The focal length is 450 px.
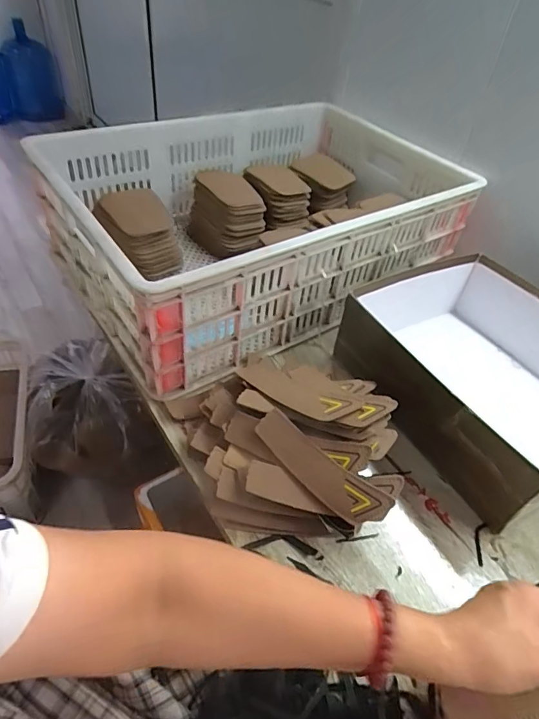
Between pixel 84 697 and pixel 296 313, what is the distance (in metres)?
0.485

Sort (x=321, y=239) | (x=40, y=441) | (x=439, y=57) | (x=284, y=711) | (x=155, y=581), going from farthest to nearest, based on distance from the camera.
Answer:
(x=439, y=57), (x=40, y=441), (x=321, y=239), (x=284, y=711), (x=155, y=581)

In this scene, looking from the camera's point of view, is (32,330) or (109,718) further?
(32,330)

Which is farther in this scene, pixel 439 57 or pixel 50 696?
pixel 439 57

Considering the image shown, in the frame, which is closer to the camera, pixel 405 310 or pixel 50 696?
pixel 50 696

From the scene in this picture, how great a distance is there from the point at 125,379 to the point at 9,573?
2.711 feet

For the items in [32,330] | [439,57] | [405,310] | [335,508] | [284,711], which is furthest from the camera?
[32,330]

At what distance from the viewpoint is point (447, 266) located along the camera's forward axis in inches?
27.98

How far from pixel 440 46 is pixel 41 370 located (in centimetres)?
131.3

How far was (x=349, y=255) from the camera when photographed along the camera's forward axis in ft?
2.108

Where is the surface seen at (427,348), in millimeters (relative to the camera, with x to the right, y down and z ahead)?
(259, -19, 744)

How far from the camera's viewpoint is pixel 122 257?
0.482 meters

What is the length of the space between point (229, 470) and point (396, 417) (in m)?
0.226

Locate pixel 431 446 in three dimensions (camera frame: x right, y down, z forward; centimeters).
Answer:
(19.8, 10.6, 55.1)

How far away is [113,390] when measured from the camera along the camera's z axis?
100.8 centimetres

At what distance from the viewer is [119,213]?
77.1cm

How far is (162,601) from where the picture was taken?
27.4 centimetres

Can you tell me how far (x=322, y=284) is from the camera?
0.651 meters

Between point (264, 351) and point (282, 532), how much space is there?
0.906 ft

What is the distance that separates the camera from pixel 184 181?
0.915m

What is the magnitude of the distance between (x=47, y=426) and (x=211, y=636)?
2.542 ft

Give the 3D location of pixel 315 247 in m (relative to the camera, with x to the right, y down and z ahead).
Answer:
(0.059, -0.143, 0.577)

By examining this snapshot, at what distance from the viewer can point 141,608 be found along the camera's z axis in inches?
10.55
